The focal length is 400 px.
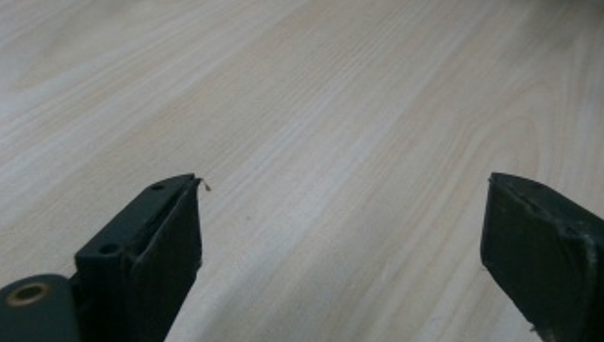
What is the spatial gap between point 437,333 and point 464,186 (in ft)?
0.20

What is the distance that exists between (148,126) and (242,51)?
2.30 inches

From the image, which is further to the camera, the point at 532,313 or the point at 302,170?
the point at 302,170

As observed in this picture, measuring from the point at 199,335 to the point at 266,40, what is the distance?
13.6 centimetres

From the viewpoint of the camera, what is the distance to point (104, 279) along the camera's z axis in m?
0.06

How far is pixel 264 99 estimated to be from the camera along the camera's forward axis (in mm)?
172

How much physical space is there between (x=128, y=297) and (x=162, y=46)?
0.15 meters

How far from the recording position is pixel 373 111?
0.569 feet

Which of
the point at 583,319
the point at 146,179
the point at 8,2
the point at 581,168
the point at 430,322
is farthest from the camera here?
the point at 8,2

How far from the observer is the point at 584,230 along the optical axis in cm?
6.7

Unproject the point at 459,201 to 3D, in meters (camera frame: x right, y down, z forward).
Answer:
(0.061, 0.012, 0.152)

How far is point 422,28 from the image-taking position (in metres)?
0.21

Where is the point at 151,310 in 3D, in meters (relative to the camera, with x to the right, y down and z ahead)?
(-0.027, 0.025, 0.072)

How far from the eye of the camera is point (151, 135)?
0.16 metres

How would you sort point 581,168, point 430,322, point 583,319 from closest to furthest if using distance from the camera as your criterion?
1. point 583,319
2. point 430,322
3. point 581,168

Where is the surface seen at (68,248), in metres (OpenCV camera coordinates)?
(-0.076, 0.025, 0.129)

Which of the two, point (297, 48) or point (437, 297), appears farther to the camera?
point (297, 48)

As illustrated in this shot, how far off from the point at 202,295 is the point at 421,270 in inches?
2.87

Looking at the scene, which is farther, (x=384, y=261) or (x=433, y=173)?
(x=433, y=173)

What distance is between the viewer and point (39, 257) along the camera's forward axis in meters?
0.13

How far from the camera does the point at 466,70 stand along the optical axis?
194mm

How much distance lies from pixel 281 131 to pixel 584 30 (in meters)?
0.20

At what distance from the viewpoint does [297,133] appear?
0.16 meters
